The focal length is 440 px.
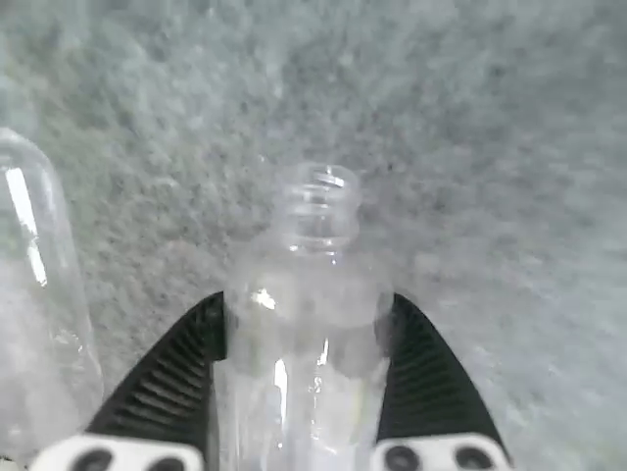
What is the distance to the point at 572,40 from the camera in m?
0.118

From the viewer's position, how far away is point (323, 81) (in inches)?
4.92

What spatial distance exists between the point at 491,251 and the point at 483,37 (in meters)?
0.067

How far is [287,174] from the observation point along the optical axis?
138 millimetres

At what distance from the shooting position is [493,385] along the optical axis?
175mm

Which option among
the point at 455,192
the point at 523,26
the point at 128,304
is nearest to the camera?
the point at 523,26

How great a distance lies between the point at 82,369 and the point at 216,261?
0.076 m

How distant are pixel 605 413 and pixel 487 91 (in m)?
0.144

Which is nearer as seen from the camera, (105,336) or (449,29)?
(449,29)

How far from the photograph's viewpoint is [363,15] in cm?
11.7

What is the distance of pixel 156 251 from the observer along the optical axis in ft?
0.501

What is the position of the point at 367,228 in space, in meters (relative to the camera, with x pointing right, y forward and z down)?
(0.015, 0.146, -0.003)

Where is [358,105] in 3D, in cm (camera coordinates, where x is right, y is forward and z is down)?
(1.0, 12.8, -3.8)

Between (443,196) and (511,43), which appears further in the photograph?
(443,196)

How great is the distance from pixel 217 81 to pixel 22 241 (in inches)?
3.56

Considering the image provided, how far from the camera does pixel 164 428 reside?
82 millimetres

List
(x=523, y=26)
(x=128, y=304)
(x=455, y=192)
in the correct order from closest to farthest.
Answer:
(x=523, y=26) → (x=455, y=192) → (x=128, y=304)

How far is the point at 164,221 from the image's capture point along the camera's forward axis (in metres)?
0.147

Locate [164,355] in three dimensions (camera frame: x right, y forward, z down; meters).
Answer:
(-0.036, 0.101, 0.027)

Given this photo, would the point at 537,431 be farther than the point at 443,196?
Yes

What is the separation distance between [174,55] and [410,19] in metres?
0.065

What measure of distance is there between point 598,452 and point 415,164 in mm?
157

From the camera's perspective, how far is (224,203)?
14.4 centimetres
